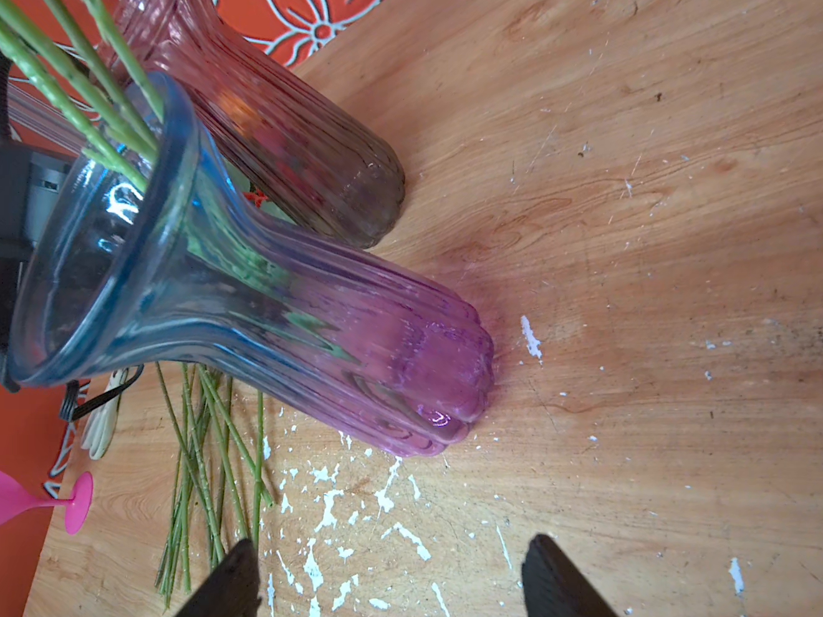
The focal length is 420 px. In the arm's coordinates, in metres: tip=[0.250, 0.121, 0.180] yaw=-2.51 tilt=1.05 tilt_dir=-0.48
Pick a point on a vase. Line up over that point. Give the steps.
Vase: at (306, 152)
Where the gripper would land: (587, 534)
Error right in the image ≈ -0.123 m
Error up in the image ≈ 0.234 m
Image right, in the arm's axes = (cos(yaw), sin(yaw)) = (cos(-2.51), sin(-2.51)) = (-0.807, -0.590)
Image up, in the arm's axes = (-sin(yaw), cos(yaw)) = (0.590, -0.807)
Move = error right × image right + error up × image up = -0.123 × (-0.807, -0.590) + 0.234 × (0.590, -0.807) = (0.237, -0.116) m
Goal = tip + move = (0.250, 0.121) + (0.237, -0.116) = (0.487, 0.005) m
Length of the move = √(0.237² + (-0.116)²) = 0.264 m
Already lined up (within 0.02 m)? 0.264 ≥ 0.02, so no
